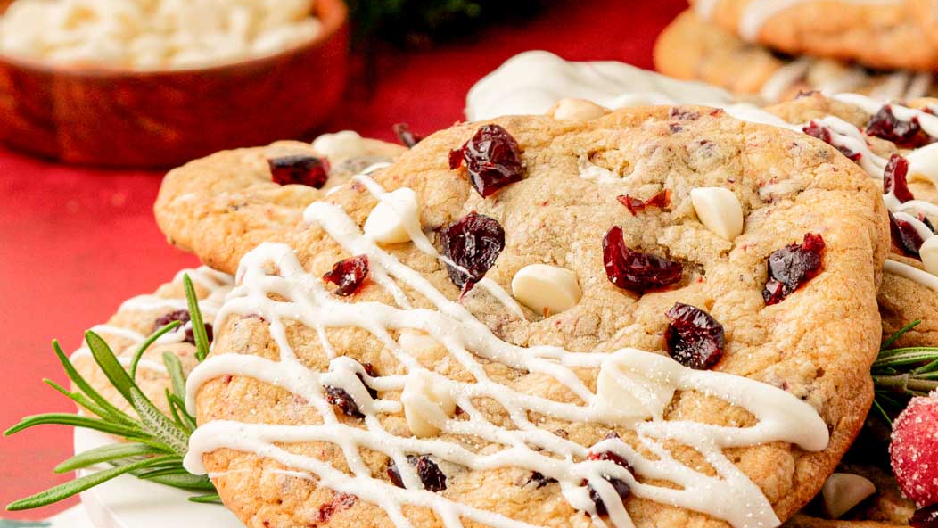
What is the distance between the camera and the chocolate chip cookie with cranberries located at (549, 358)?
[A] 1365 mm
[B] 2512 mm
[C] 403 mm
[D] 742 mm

[C]

